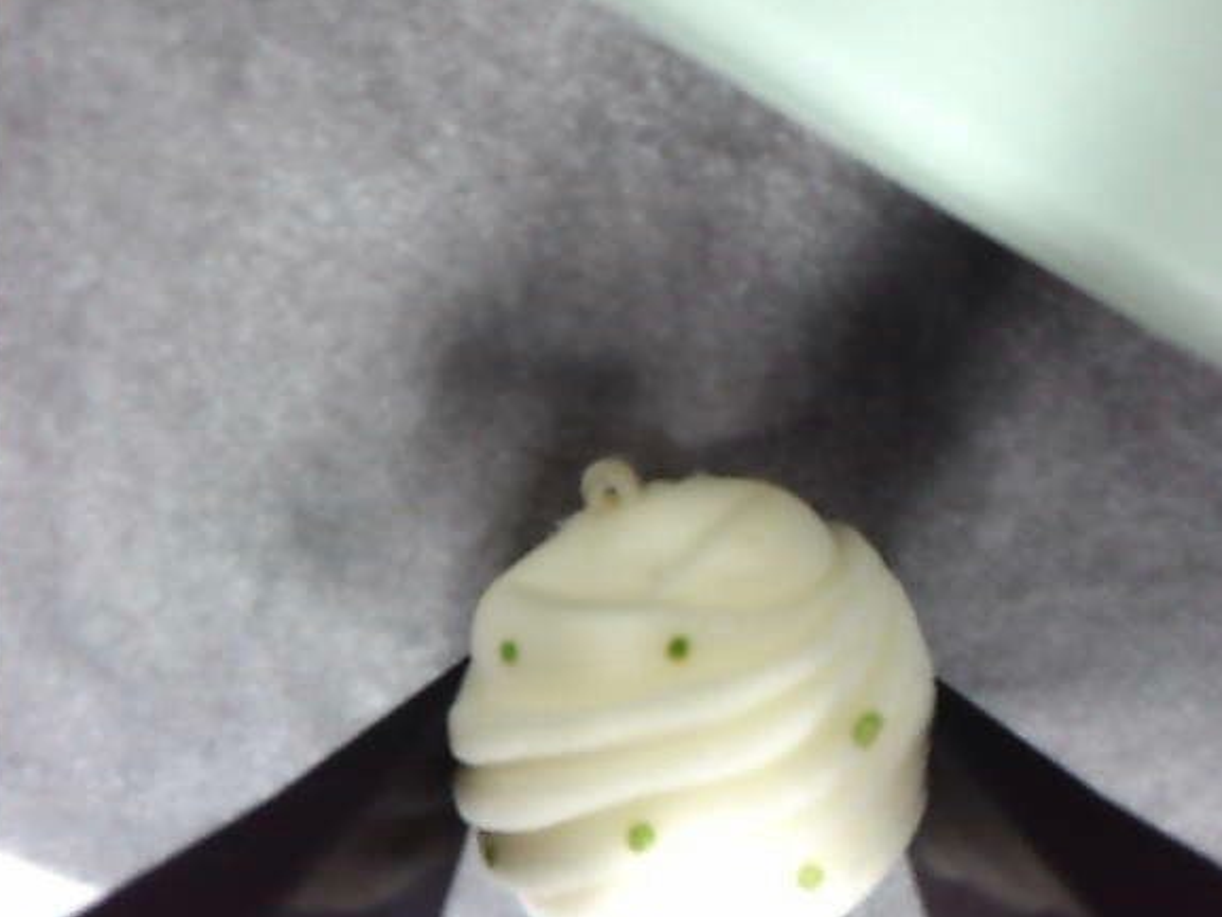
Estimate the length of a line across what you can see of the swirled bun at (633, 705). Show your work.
True size ≈ 4.9 cm
Edges: (471, 665), (925, 778)
Size in the image = √((925 − 471)² + (778 − 665)²) = 468 px
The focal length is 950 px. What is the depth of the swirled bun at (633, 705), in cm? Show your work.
Depth = focal length × true size ÷ size in the image = 950 × 4.9 ÷ 468 = 9.9 cm
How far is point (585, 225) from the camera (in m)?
0.103
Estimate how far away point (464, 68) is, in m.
0.097
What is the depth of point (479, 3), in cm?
9.5
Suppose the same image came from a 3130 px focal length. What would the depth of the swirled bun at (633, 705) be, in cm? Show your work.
Depth = focal length × true size ÷ size in the image = 3130 × 4.9 ÷ 468 = 32.8 cm
